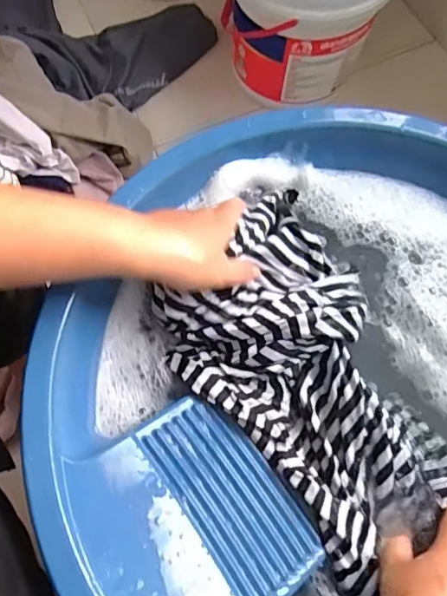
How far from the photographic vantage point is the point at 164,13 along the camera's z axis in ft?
3.432

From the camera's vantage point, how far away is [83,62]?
3.183 ft

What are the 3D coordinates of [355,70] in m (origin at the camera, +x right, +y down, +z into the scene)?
(0.252, -0.439, 1.029)

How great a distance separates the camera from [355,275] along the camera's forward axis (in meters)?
0.491

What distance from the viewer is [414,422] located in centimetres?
46.7

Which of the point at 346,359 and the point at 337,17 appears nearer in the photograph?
the point at 346,359

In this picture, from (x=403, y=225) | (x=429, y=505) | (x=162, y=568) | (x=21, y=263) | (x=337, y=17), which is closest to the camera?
(x=21, y=263)

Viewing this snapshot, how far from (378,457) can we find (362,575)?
0.277 ft

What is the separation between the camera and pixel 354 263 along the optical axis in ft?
1.624

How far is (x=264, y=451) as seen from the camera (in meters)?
0.433

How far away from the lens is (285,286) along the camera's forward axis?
480 millimetres

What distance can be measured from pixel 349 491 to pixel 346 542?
0.039 meters

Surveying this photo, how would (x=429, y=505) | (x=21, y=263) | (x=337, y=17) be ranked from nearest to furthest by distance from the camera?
(x=21, y=263) → (x=429, y=505) → (x=337, y=17)

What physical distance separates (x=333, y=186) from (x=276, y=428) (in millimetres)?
228

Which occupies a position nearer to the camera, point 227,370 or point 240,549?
point 240,549

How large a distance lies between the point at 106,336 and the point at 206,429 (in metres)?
0.114

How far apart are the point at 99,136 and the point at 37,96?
137 mm

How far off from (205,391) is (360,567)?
16.9 centimetres

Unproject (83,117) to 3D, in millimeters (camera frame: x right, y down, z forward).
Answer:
(-240, -308, 877)

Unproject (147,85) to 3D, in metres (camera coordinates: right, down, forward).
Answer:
(-0.144, -0.400, 0.973)

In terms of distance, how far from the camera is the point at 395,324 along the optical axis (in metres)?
0.479

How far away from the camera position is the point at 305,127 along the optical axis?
1.577ft

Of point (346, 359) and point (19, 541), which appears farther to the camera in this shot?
point (346, 359)
